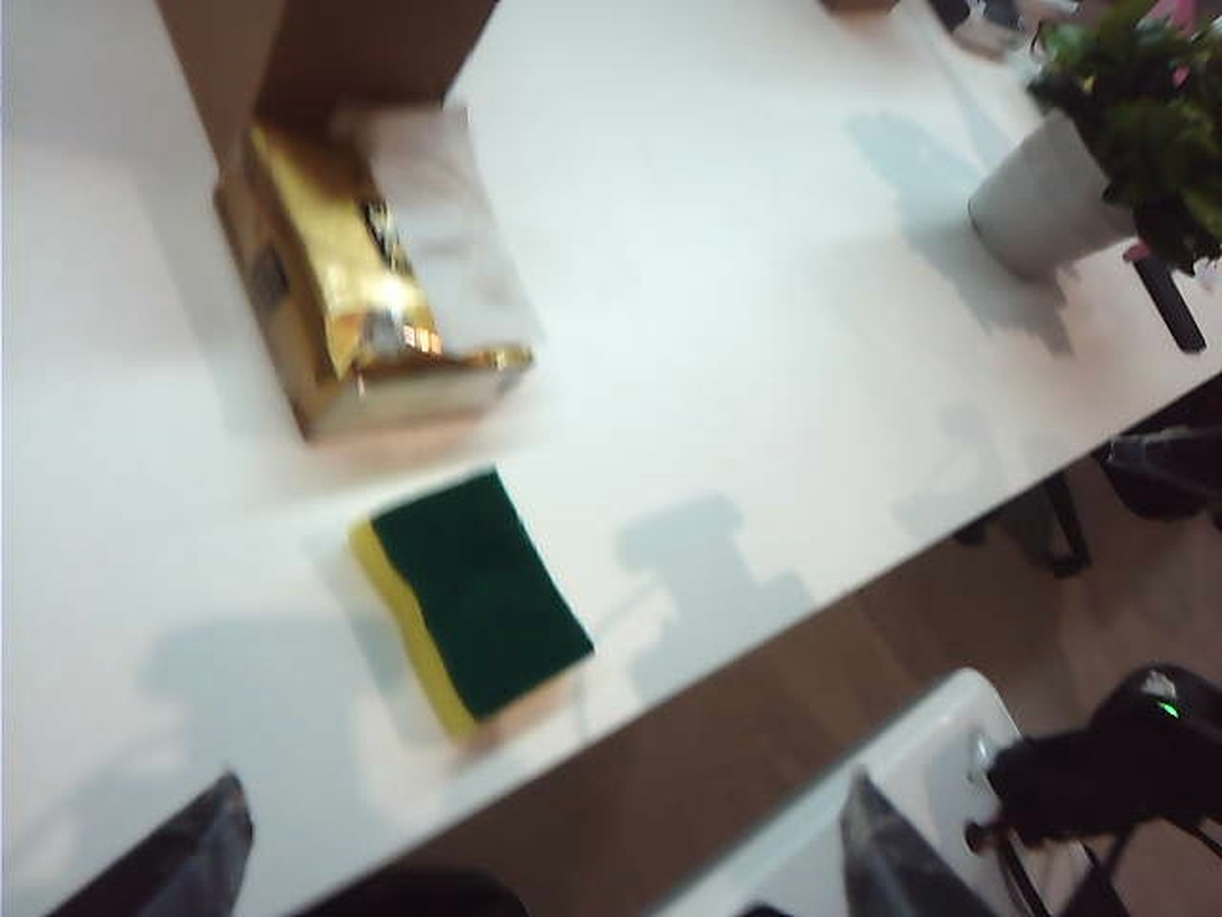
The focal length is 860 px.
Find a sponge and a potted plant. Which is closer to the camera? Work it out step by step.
Sponge: at (476, 597), depth ~ 37.8 cm
Potted plant: at (1041, 190), depth ~ 86.4 cm
Comparison: 37.8 < 86.4
Answer: sponge
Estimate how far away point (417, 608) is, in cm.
36.3
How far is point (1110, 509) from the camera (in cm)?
261.0
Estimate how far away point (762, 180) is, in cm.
72.4
